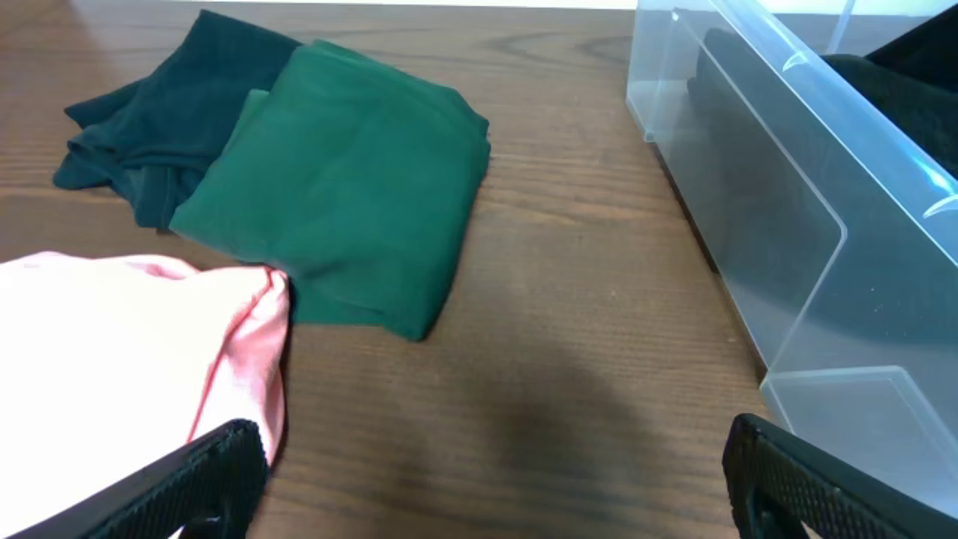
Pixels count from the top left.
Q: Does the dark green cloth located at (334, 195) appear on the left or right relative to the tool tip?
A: left
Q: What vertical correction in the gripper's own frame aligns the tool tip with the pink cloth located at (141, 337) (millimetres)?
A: down: 41
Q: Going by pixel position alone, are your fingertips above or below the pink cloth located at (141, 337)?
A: below
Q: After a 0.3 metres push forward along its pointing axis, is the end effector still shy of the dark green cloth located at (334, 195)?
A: no
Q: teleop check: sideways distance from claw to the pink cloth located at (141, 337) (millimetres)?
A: left: 142
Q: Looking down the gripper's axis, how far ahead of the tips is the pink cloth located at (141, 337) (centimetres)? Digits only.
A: 9.7
